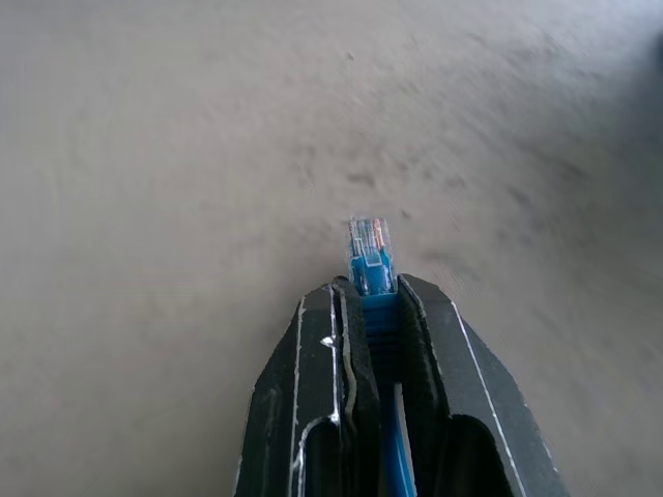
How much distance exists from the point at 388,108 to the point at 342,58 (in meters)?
0.030

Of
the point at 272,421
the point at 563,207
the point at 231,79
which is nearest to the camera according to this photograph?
the point at 272,421

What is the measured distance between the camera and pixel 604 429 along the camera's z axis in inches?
3.30

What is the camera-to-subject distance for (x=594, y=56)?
138mm

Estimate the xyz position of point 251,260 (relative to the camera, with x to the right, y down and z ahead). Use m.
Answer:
(-0.021, 0.003, 0.113)

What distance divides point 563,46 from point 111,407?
179mm

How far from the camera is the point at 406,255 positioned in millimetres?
110

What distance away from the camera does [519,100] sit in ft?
0.434

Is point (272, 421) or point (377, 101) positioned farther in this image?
point (377, 101)

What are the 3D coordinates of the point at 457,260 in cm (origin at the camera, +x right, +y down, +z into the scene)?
(3.5, 0.3, 10.8)

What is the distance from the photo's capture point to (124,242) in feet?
0.389

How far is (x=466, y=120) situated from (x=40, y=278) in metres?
0.137

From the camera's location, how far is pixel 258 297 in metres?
0.107

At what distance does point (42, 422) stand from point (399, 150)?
0.391 ft

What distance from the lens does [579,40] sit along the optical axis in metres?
0.142

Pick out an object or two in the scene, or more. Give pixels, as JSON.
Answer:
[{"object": "blue cable", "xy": [368, 246]}]

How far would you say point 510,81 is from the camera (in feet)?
0.449

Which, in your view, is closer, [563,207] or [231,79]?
[563,207]
